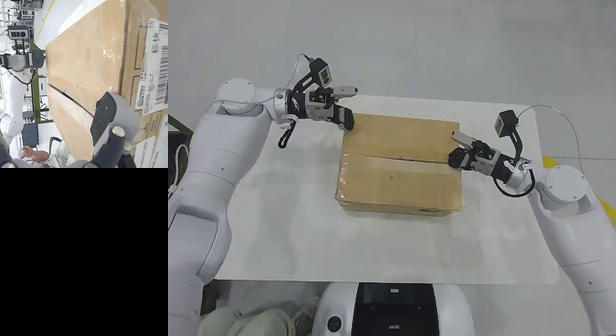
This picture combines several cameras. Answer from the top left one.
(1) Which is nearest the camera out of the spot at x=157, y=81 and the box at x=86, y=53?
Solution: I'd say the spot at x=157, y=81.
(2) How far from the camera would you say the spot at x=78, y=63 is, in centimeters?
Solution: The spot at x=78, y=63 sits about 15.9 cm away.
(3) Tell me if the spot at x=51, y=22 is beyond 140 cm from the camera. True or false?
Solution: True.
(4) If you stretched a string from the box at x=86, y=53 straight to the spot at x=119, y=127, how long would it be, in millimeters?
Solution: It's about 93 mm.
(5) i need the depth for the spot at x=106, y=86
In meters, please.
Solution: Estimated at 0.115 m.
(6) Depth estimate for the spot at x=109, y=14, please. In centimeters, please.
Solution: The camera is 10.2 cm from the spot at x=109, y=14.
